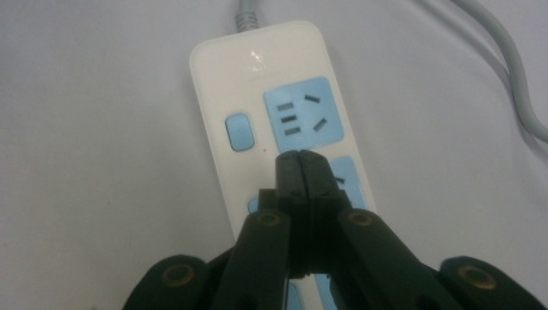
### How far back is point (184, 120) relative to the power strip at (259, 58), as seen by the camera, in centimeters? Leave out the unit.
2.3

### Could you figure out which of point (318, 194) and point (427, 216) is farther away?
point (427, 216)

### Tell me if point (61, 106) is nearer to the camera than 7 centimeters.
No.

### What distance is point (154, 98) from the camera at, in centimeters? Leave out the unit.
16.4

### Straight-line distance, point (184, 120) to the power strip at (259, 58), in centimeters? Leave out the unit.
5.8

